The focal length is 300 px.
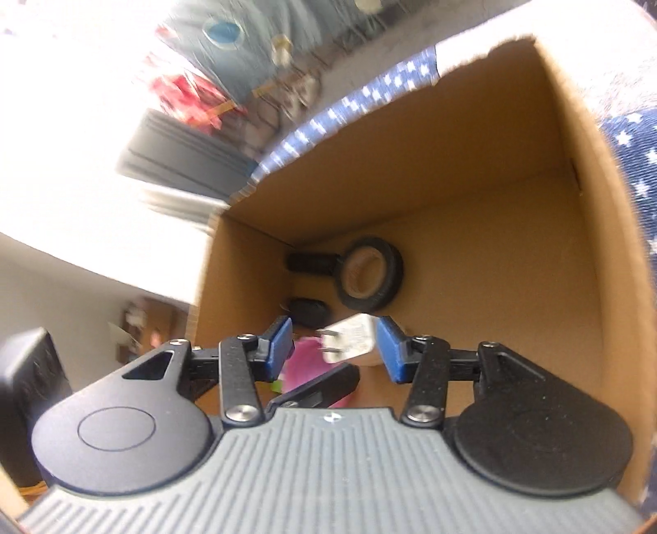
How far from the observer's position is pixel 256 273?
33.1 cm

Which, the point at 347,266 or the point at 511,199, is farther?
the point at 347,266

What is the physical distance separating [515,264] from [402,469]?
19.3 cm

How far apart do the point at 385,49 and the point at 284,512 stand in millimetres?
1704

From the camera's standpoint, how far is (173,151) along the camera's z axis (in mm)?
1231

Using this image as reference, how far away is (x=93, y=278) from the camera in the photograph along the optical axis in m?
0.887

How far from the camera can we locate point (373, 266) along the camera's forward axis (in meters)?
0.279

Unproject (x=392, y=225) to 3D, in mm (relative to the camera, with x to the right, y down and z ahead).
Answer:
(57, -24, 287)

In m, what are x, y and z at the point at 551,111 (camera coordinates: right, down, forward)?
(0.132, -0.084, 0.136)

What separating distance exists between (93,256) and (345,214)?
1005mm

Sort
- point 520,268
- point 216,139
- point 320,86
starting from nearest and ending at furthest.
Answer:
point 520,268
point 216,139
point 320,86

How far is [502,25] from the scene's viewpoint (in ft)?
0.836

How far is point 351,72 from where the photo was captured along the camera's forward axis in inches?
58.13

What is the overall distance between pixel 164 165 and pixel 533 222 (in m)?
1.389

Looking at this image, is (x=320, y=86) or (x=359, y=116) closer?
(x=359, y=116)

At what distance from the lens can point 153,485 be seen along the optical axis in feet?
0.106

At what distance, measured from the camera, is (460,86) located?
0.465 ft

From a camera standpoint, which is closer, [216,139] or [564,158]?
[564,158]

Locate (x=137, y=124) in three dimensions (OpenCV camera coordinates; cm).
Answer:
(-89.4, -57.9, 112.0)

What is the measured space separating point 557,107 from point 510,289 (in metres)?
0.127

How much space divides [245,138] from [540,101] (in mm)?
2042

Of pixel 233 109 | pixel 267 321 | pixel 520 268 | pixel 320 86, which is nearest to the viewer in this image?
pixel 520 268

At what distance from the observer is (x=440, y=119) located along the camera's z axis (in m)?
0.168
